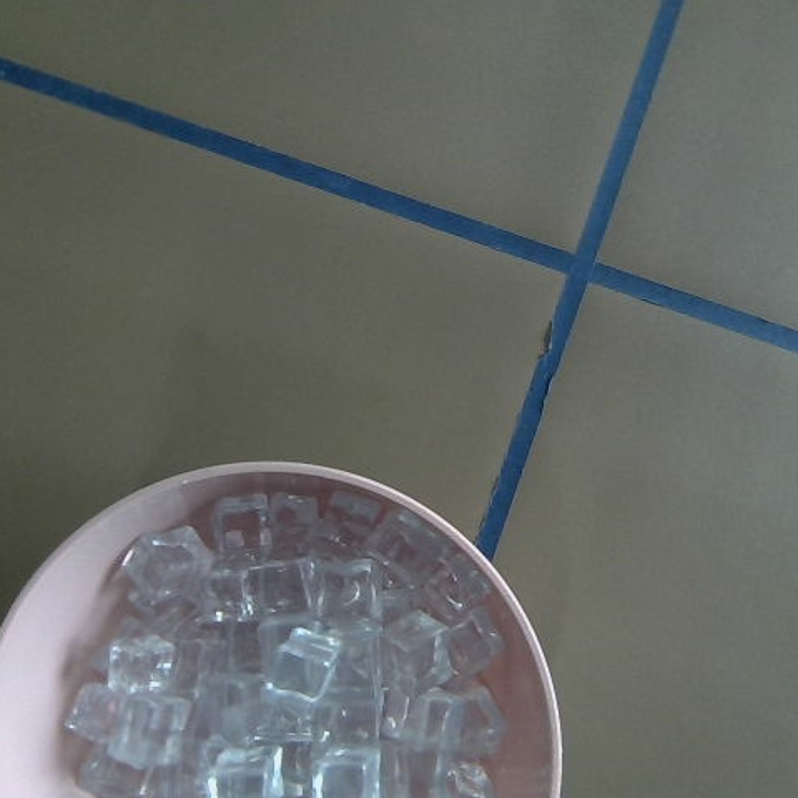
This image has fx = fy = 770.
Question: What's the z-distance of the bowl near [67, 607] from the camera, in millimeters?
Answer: About 291 mm

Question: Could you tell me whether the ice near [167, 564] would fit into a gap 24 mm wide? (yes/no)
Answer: No

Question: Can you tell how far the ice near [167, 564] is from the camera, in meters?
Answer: About 0.305 m

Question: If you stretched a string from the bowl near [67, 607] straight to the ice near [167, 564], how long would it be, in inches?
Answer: About 1.5 in

